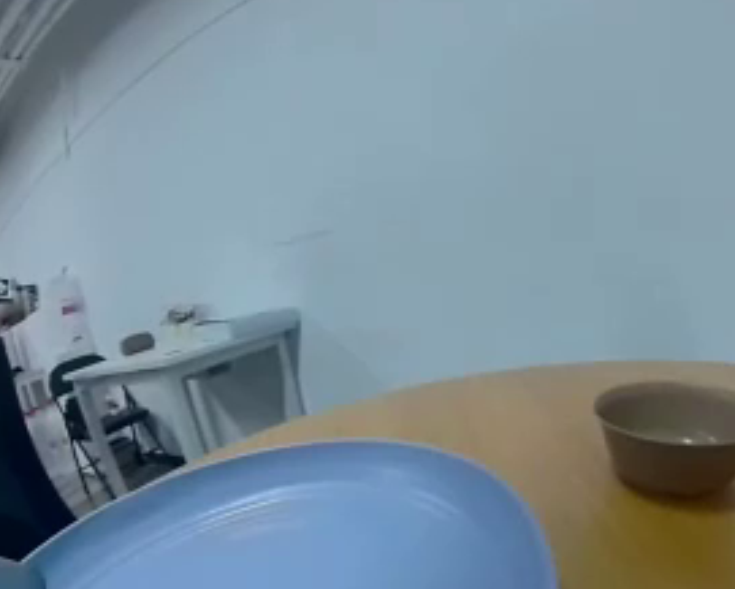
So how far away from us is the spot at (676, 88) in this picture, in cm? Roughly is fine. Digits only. 91
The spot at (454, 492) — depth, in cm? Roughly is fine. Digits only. 15
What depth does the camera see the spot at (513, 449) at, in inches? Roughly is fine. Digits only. 11
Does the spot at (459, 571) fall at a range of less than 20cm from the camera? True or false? True
